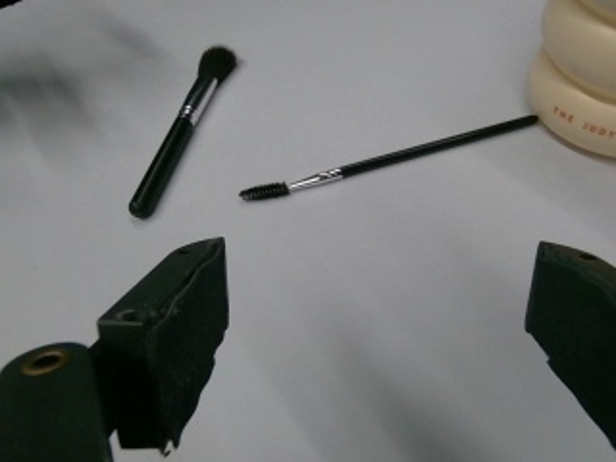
Q: camera to the surface at (366, 359) distance pls
A. 34.1 cm
B. 8.4 cm
C. 16.9 cm
A: C
Q: Tell me the distance between the surface at (253, 47) and the surface at (462, 326).
A. 27.0 cm
B. 17.7 cm
A: A
Q: What's the camera's distance to the surface at (462, 326)?
A. 11.6 cm
B. 16.8 cm
A: B
